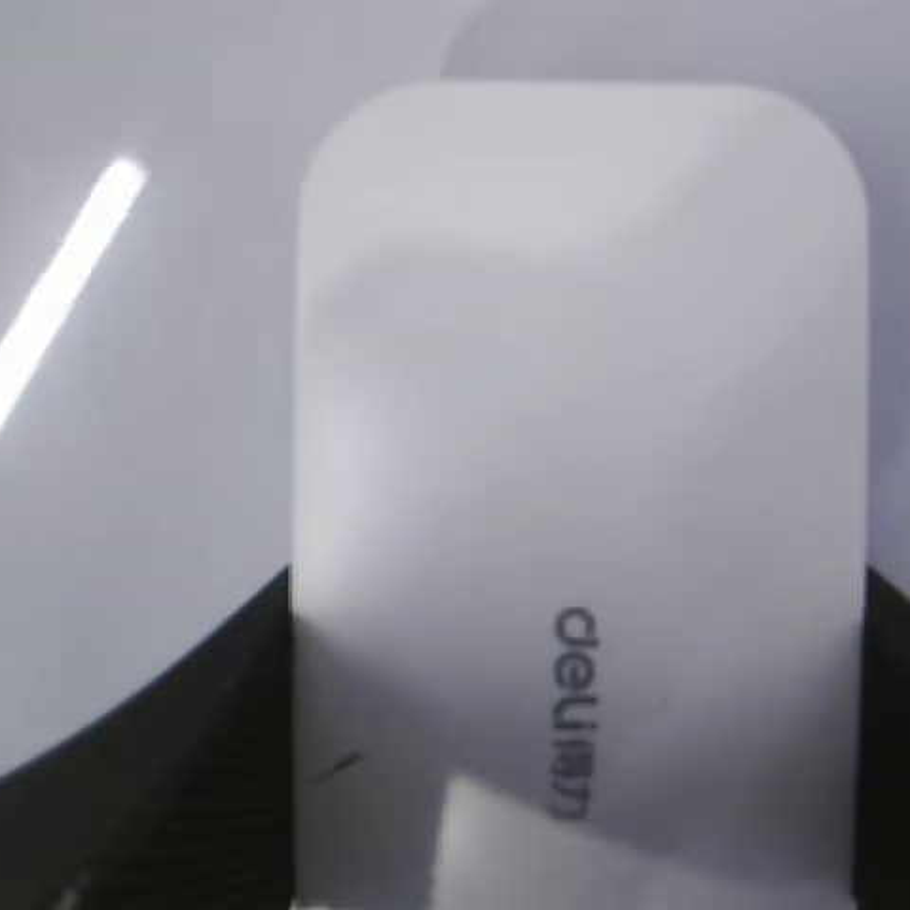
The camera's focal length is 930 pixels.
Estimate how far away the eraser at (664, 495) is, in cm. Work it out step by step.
Physical size ≈ 5.9 cm
Edges: (294, 495), (867, 495)
Size in pixels = 867 - 294 = 573 px
Distance from the camera = focal length · physical size / size in pixels = 930 · 5.9 / 573 = 9.6 cm
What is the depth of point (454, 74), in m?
0.131
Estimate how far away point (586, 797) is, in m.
0.096
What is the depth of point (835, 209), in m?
0.095
